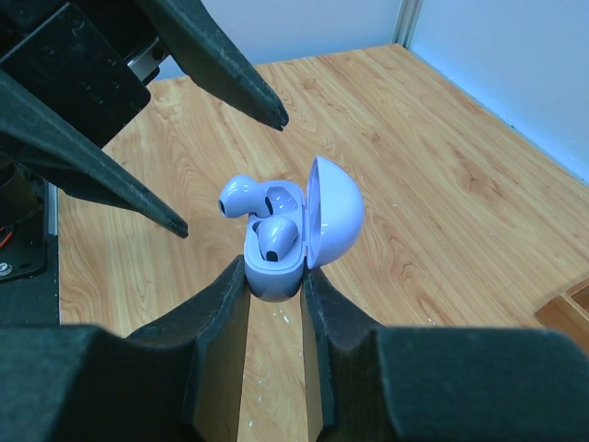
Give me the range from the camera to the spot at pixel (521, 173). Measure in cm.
53.7 cm
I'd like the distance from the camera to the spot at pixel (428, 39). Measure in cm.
76.9 cm
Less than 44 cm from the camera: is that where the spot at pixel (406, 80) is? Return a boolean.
false
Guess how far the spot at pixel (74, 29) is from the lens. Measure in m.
0.139 m
